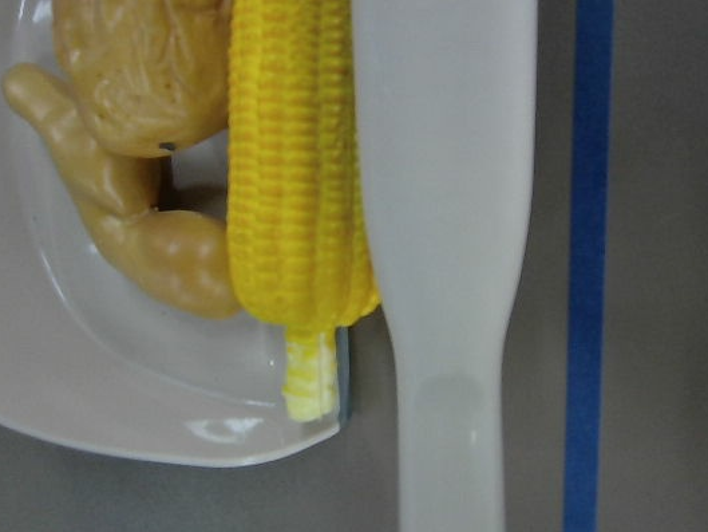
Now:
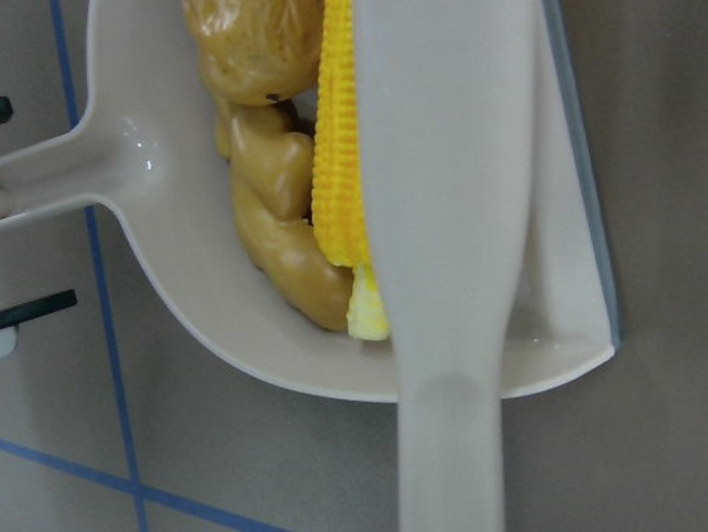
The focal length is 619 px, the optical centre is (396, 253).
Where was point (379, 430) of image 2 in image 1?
[132, 466]
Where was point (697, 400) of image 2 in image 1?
hidden
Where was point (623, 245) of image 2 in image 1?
hidden
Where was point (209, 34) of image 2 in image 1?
moved
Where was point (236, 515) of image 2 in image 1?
out of view
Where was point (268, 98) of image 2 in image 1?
moved
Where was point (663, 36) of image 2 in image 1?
hidden
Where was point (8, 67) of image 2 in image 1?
out of view
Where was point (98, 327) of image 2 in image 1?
out of view
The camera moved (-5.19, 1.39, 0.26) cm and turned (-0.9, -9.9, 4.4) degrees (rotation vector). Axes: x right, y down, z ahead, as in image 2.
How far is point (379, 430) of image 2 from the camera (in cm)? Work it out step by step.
Same point in image 1: (132, 466)
Lens distortion: small
Corrected for the turn = (132, 466) rotated by (0.9, 9.9, -4.4) degrees = (267, 459)
Shift in x = 267 − 379 = -112 px
Pixels from centre = 267 − 396 = -129 px
Depth = (focal length × move right − pixels from centre × move ahead) / shift = (619 × (-5.19) − (-129) × 0.26) / (-112) = (-3212.61 − (-33.54)) / (-112) = -3179.07 / (-112) = 28.4 cm
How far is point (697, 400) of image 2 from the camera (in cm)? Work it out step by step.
Same point in image 1: hidden, so can't triangulate
Depth ≈ 20.5 cm
